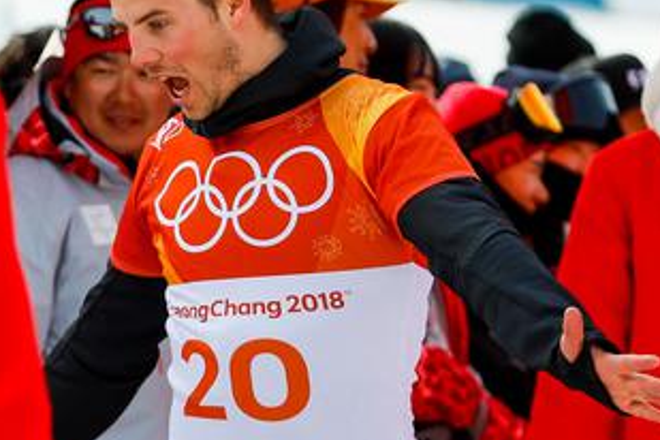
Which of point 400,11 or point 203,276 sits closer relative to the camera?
point 203,276

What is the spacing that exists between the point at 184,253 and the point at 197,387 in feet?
0.75

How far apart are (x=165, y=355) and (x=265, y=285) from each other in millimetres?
2519

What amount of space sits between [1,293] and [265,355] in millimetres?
1752

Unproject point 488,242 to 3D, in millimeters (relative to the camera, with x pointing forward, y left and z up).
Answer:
(7144, -239, -34)

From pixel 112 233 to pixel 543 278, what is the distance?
3.25 metres

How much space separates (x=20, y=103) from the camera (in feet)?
35.0

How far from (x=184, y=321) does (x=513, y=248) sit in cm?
92

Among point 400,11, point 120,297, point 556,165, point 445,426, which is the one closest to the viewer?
point 120,297

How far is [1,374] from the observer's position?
19.3 ft

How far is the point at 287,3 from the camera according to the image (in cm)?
1080

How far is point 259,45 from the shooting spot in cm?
796

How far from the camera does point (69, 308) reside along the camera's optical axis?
32.9 feet

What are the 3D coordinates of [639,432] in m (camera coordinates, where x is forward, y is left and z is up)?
(8.97, -0.59, -0.40)

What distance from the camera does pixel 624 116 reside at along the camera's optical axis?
47.8 ft

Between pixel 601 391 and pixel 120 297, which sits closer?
pixel 601 391

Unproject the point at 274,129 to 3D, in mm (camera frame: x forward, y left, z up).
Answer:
(7855, 92, 151)

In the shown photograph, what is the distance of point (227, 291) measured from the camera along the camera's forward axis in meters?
7.72

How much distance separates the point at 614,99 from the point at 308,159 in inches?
262

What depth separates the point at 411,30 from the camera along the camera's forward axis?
12291 millimetres

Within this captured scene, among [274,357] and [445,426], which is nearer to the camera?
[274,357]

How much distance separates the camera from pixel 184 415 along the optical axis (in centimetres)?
788

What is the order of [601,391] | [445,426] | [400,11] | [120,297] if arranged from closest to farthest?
[601,391], [120,297], [445,426], [400,11]
